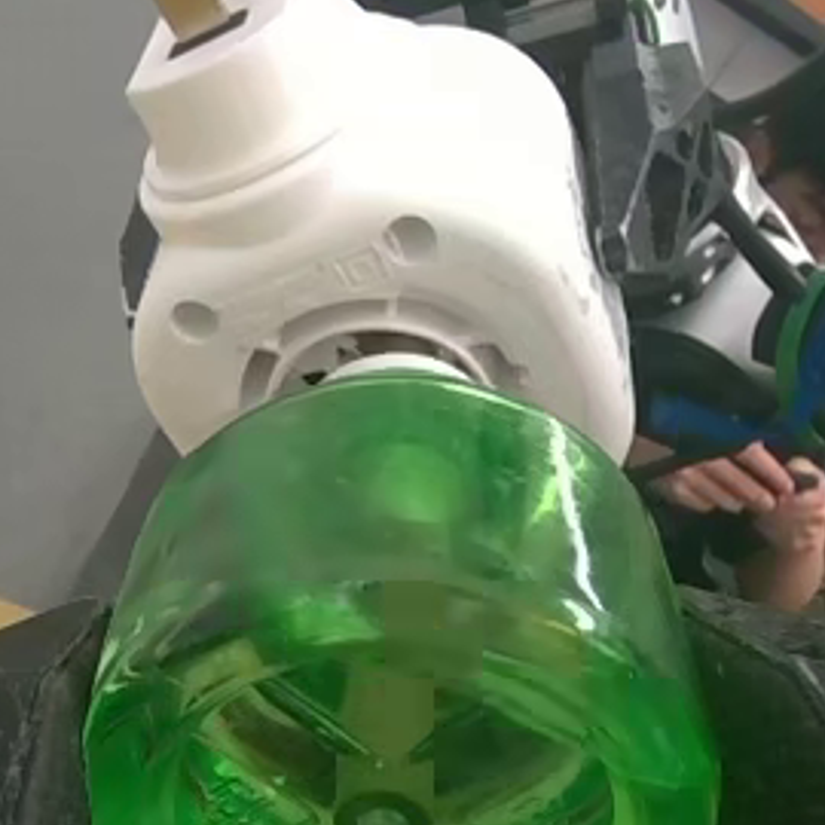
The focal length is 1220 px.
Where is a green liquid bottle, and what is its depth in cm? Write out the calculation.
Location: (398, 753)
Edge pixels: (90, 772), (676, 623)
Apparent size = sqrt((676 - 90)^2 + (772 - 623)^2) = 605 px
True size: about 4.1 cm
Depth = focal length * true size / apparent size = 1220 * 4.1 / 605 = 8.3 cm
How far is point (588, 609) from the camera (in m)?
0.08
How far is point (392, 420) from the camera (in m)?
0.09
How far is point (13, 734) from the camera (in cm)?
7.3
